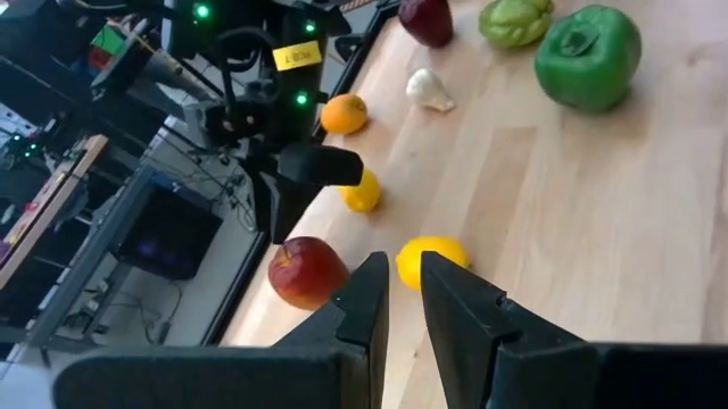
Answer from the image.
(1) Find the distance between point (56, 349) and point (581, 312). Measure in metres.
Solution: 3.033 m
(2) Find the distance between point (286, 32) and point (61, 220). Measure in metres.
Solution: 2.714 m
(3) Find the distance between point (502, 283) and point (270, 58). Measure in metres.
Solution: 0.278 m
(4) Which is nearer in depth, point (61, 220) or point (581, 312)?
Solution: point (581, 312)
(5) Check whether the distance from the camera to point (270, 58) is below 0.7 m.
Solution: yes
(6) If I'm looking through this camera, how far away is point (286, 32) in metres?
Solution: 0.303 m
